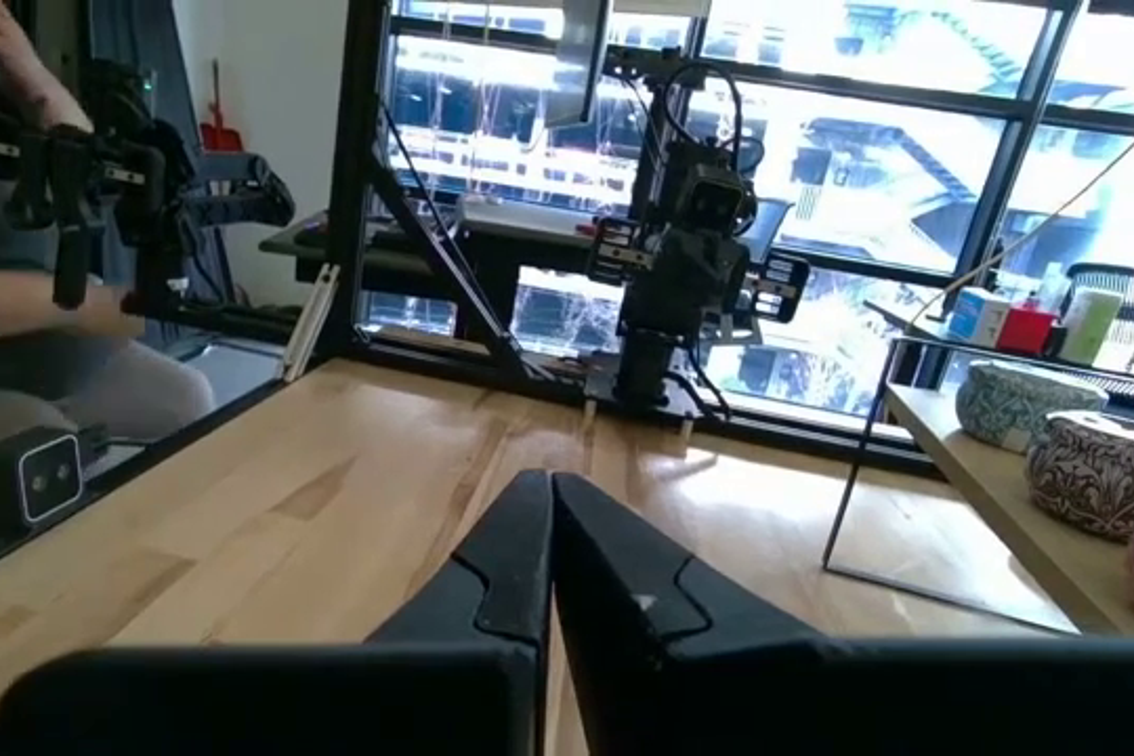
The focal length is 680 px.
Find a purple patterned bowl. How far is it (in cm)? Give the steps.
Pixel: (1090, 458)
Edge pixels: (1089, 412), (1089, 532)
Size in the image = 532 − 412 = 120 px
True size ≈ 4.8 cm
Distance from the camera = focal length × true size / size in the image = 680 × 4.8 / 120 = 27.2 cm
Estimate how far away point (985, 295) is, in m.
2.11
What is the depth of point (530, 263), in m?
1.16
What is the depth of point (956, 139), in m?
3.30
